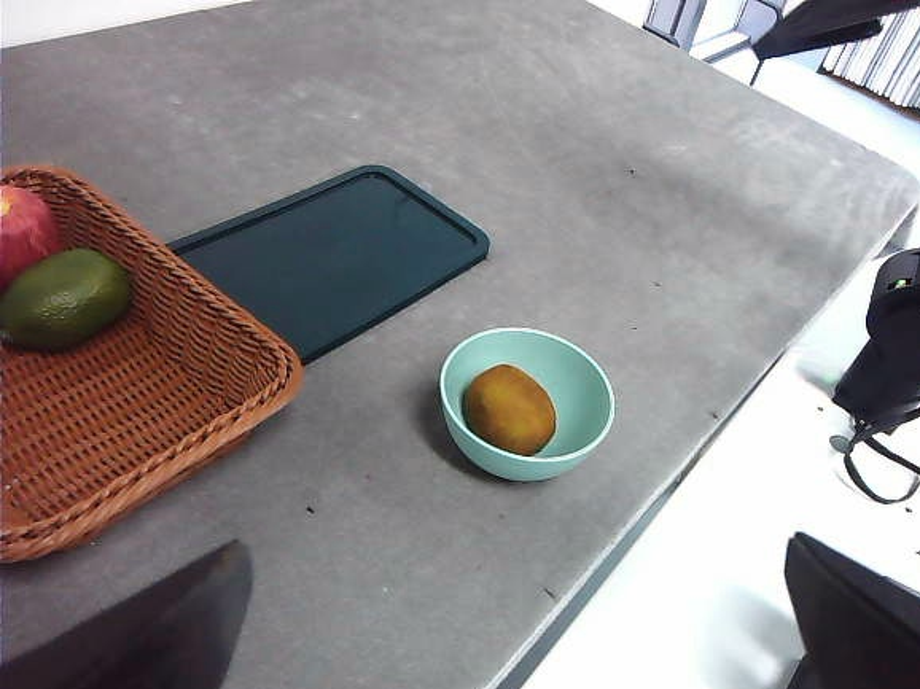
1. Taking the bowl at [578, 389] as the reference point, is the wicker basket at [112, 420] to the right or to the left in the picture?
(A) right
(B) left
(B)
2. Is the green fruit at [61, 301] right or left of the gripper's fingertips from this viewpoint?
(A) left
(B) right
(A)
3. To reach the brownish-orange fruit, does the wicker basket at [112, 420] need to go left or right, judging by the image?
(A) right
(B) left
(A)
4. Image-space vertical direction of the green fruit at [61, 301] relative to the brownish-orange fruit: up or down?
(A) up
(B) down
(A)
